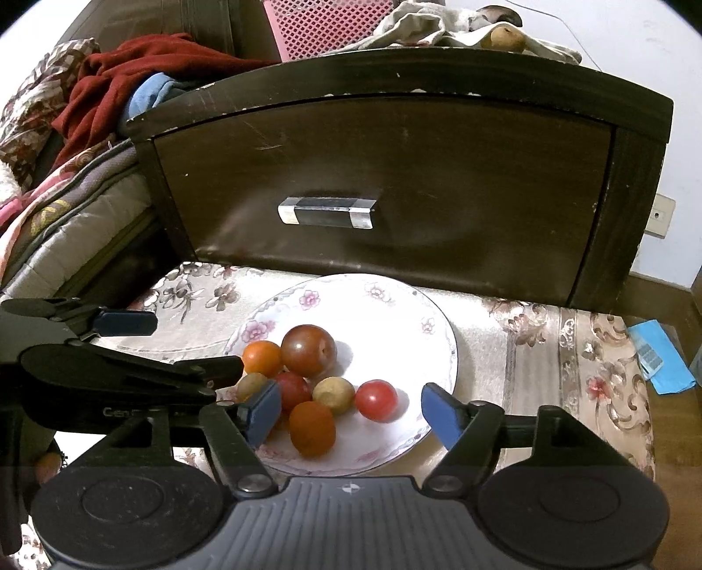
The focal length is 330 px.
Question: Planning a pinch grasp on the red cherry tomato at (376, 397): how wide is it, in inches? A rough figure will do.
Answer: 1

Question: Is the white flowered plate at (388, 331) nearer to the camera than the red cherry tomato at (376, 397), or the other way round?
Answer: red cherry tomato

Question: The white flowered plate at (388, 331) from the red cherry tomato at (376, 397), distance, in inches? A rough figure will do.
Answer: 3

